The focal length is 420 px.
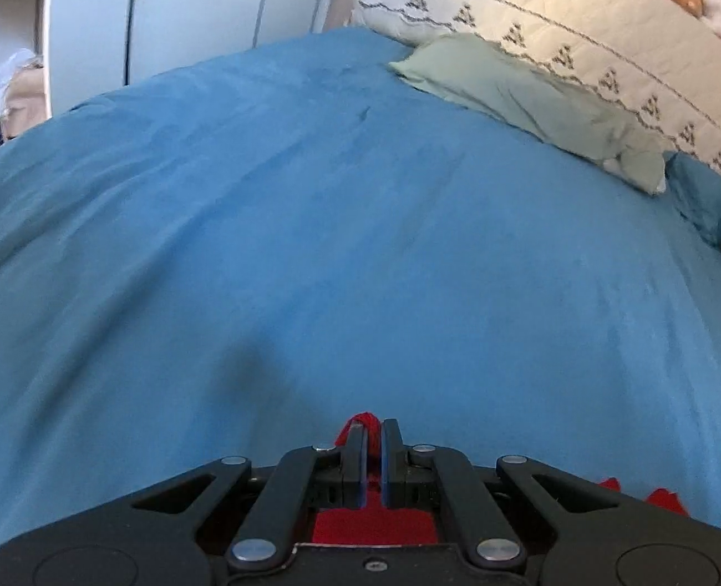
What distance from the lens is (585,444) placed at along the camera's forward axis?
254 millimetres

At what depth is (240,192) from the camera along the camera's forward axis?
362 mm

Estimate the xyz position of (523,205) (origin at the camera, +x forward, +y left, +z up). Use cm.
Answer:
(49.8, -20.7, 11.7)

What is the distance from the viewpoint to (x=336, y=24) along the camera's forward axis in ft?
3.869

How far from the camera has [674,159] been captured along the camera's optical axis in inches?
36.72

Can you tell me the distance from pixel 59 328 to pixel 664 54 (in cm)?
144.7

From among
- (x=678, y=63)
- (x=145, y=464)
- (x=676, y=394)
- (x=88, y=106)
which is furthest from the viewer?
(x=678, y=63)

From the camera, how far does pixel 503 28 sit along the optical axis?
38.32 inches

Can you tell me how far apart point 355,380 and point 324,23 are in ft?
4.515

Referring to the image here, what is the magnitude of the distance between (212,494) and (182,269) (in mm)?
235

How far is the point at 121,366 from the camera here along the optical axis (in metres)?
0.215

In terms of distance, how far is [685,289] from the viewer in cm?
49.1

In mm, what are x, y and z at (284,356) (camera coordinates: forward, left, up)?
(252, 47, -39)

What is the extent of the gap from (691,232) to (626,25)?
26.09 inches

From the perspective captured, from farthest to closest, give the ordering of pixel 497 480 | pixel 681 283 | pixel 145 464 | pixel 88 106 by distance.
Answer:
pixel 681 283, pixel 88 106, pixel 145 464, pixel 497 480

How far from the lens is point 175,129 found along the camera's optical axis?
0.416 meters

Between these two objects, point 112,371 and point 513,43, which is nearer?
point 112,371

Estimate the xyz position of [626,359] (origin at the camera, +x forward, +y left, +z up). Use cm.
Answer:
(33.3, -25.1, -5.7)

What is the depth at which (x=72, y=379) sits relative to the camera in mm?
198

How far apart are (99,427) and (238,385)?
0.086 metres

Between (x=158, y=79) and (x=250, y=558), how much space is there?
63.0 centimetres

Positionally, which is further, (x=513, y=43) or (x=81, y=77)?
(x=513, y=43)

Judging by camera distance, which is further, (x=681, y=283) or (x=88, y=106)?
(x=681, y=283)
